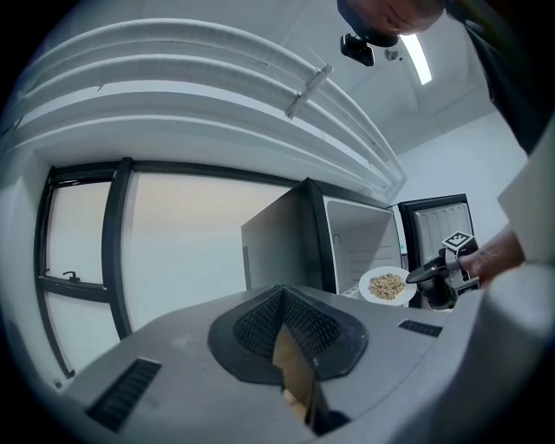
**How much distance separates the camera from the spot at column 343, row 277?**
approx. 0.460 meters

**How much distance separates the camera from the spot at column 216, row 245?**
approx. 0.812 meters

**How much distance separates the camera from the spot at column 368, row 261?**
approx. 0.422 meters

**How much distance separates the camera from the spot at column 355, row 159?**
approx. 1.345 meters

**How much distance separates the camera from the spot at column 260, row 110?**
approx. 0.718 meters

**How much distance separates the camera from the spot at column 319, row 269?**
approx. 0.144 meters

